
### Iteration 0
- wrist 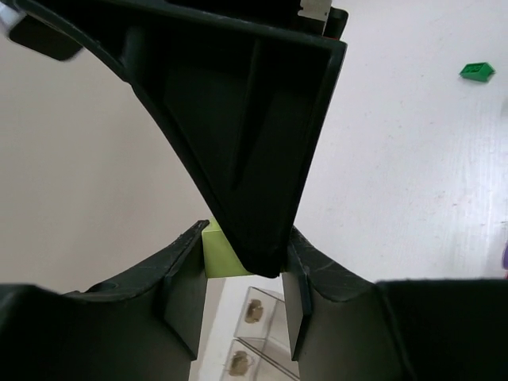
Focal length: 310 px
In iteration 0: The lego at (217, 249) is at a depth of 12.0 centimeters.

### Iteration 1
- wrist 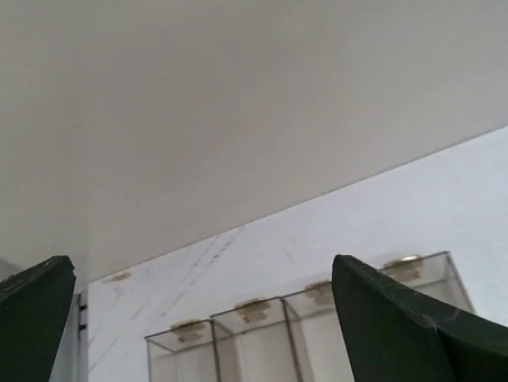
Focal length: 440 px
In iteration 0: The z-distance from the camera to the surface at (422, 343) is 2.9 centimeters.
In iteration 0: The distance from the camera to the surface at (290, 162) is 9.8 centimeters.

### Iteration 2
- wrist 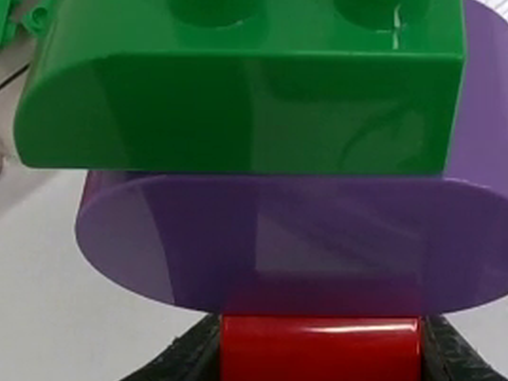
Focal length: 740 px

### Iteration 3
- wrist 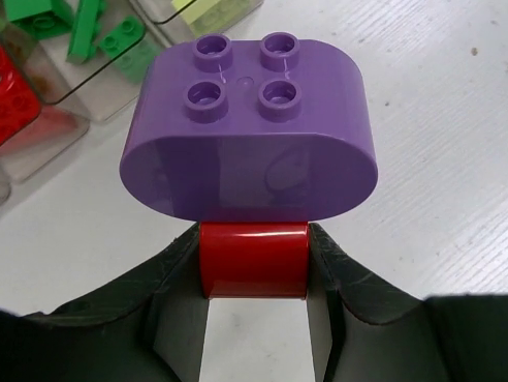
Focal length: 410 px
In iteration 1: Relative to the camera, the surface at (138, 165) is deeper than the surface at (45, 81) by 10.2 centimeters.
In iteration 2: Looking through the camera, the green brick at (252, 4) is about 7.1 centimeters away.
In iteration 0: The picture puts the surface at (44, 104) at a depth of 41.0 centimeters.
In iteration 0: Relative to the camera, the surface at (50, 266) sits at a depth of 41.9 centimeters.
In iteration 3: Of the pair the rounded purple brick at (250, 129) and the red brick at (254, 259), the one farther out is the red brick.
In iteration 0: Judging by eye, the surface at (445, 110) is 41.6 centimeters from the camera.
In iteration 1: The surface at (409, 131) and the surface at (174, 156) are 25.3 centimeters apart.
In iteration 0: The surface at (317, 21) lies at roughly 9.4 centimeters from the camera.
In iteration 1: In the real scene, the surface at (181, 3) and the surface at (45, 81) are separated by 12.3 centimeters, point to point.
